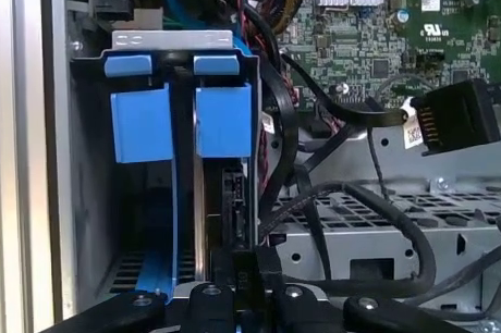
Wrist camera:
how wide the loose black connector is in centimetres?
1.5 cm
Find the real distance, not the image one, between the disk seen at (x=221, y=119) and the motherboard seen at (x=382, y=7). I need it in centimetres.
19.5 cm
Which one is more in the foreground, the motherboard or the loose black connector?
the loose black connector
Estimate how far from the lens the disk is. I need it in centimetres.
16.1 cm
